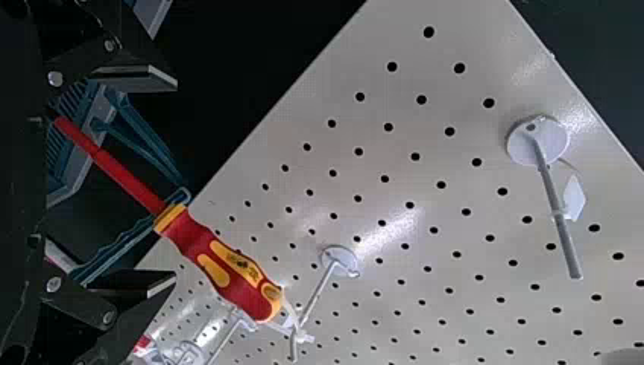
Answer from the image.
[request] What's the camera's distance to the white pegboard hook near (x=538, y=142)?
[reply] approximately 202 millimeters
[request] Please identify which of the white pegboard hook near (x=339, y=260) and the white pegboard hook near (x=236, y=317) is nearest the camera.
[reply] the white pegboard hook near (x=339, y=260)
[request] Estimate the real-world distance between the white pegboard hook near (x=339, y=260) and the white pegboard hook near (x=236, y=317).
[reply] approximately 175 millimeters
